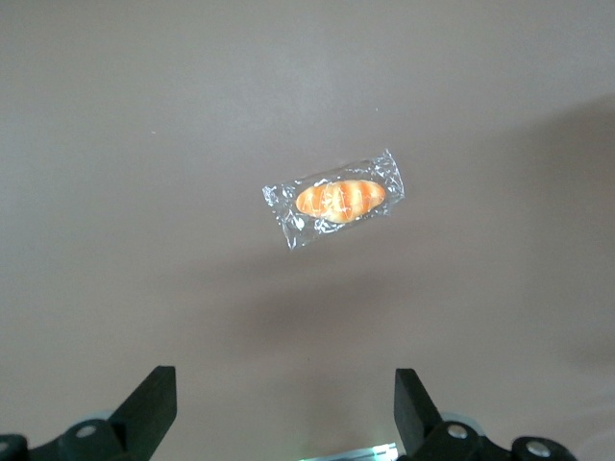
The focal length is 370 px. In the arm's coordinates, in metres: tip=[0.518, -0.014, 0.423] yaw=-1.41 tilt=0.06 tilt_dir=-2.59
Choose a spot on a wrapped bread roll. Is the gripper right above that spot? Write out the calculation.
Wrapped bread roll: pixel (336, 199)
Spot straight below the gripper: (293, 207)
Offset right in the image ~ 0.065 m
Offset up in the image ~ 0.014 m
Image right, in the arm's axes = (cos(yaw), sin(yaw)) = (cos(-1.41), sin(-1.41)) = (0.160, -0.987)
Image up, in the arm's axes = (-sin(yaw), cos(yaw)) = (0.987, 0.160)
Move = offset right * image right + offset up * image up = 0.065 * (0.160, -0.987) + 0.014 * (0.987, 0.160) = (0.024, -0.062) m
New position = tip + move = (0.518, -0.014) + (0.024, -0.062) = (0.542, -0.076) m
Distance to move = sqrt(0.024**2 + (-0.062)**2) = 0.066 m
Lined up (within 0.02 m)? 0.066 >= 0.02, so no
